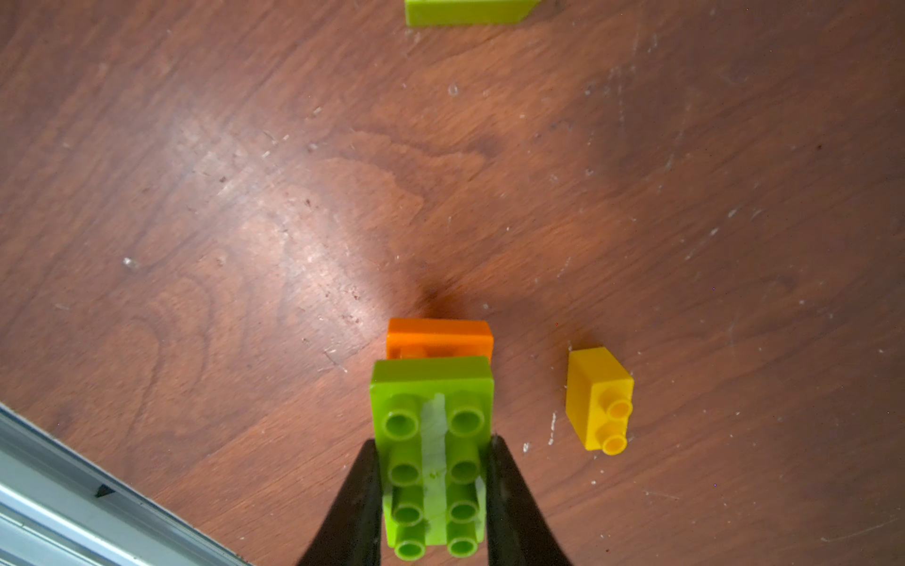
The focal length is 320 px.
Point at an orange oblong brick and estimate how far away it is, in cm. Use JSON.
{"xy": [416, 337], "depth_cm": 9.8}
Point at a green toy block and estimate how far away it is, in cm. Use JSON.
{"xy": [431, 395], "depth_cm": 8.1}
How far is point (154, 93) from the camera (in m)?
0.09
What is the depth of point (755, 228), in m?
0.12
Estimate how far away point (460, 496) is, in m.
0.09
